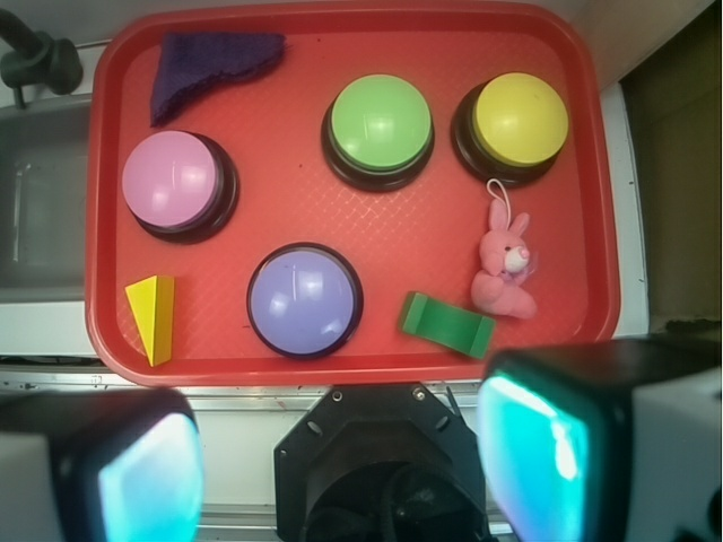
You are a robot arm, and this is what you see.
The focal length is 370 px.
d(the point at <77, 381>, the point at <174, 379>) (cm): 10
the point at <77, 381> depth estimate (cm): 31
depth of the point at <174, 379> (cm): 28
